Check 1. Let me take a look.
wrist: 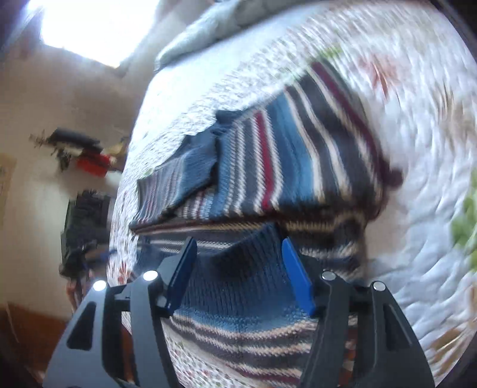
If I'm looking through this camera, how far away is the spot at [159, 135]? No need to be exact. 64 cm
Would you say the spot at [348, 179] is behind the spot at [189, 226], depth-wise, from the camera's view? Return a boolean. False
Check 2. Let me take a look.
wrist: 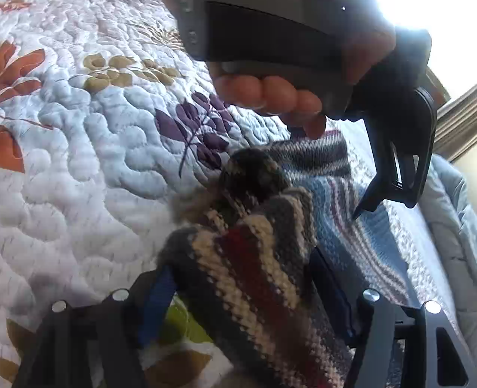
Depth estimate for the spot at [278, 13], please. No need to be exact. 5 cm
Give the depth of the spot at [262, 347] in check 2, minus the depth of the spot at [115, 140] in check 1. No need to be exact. -217 cm
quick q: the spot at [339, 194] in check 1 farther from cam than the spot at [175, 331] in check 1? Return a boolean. False
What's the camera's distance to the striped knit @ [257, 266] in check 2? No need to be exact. 9 cm
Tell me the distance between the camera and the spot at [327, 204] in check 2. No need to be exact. 16 cm
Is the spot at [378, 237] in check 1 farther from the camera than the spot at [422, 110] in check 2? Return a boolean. True
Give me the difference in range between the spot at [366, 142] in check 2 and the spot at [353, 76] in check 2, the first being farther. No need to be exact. 47 cm
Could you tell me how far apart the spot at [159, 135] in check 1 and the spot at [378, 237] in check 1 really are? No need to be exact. 73 cm
